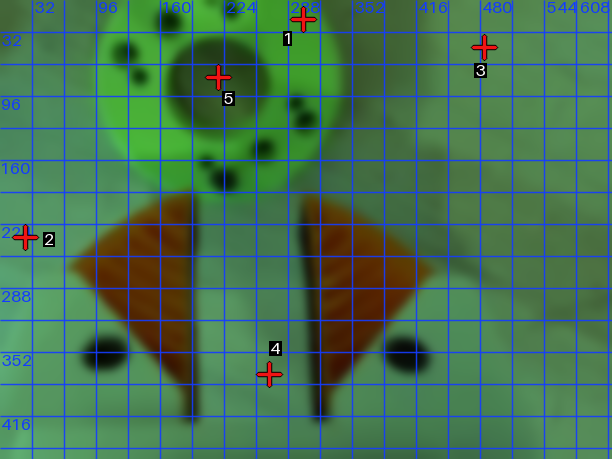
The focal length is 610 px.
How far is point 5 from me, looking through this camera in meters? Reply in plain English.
The distance between the lens and point 5 is 0.227 m.
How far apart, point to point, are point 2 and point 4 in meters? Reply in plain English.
From point 2 to point 4 it is 0.130 m.
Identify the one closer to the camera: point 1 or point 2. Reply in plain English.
Of point 1 and point 2, the shallower in depth is point 1.
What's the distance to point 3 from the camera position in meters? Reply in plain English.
The distance between the lens and point 3 is 0.233 m.
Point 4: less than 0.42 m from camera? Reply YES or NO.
YES
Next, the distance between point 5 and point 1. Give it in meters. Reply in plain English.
Taking depth into account, point 5 and point 1 are 0.041 m apart.
